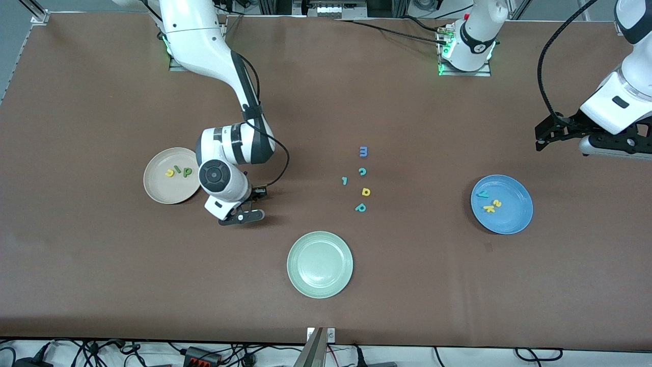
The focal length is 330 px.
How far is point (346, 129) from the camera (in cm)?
118.6
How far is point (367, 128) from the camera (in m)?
1.19
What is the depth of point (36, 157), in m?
1.15
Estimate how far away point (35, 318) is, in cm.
98.0
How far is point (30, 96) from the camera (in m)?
1.23
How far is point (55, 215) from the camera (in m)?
1.08
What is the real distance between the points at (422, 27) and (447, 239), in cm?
83.9
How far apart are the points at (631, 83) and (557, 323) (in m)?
0.79
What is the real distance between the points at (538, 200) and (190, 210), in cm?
114.5
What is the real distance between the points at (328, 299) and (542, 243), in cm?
69.6
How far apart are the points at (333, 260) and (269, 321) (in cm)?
26.0
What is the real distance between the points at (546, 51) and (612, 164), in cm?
48.8
